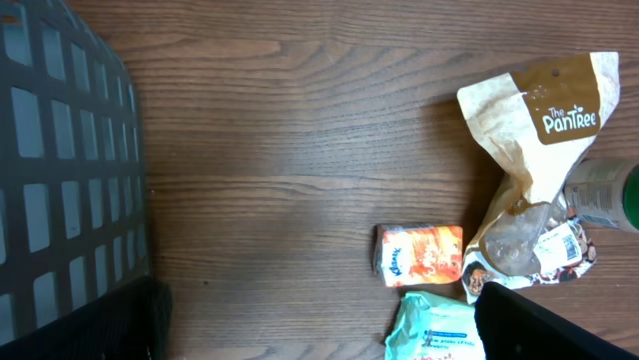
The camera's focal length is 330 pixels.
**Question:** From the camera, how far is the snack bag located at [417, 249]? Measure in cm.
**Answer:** Approximately 29.0 centimetres

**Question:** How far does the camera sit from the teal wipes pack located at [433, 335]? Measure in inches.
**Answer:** Approximately 11.6 inches

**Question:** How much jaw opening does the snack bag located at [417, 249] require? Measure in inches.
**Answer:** Approximately 2.1 inches

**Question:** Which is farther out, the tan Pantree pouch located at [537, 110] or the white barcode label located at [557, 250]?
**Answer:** The white barcode label

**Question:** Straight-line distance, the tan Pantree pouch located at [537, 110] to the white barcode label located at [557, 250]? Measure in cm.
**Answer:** Approximately 14.4 centimetres

